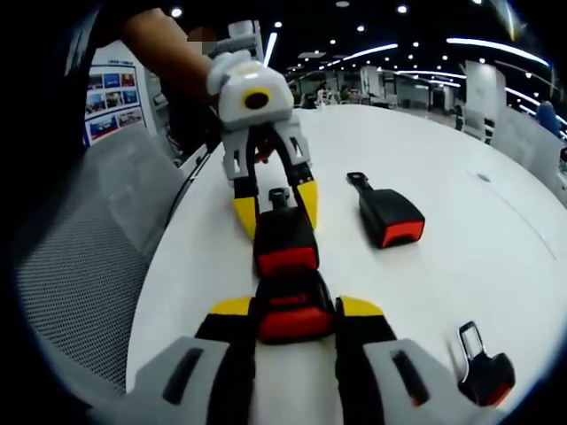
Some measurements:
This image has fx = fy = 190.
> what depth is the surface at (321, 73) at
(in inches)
Estimated at 187.3 inches.
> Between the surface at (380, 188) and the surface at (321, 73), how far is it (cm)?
They're about 658.2 centimeters apart.
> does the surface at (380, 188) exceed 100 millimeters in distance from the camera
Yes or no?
Yes.
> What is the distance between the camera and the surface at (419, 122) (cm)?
Depth: 68.4 centimeters.
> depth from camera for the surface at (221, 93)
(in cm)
Its depth is about 14.0 centimeters.
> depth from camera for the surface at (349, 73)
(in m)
4.481 meters from the camera.
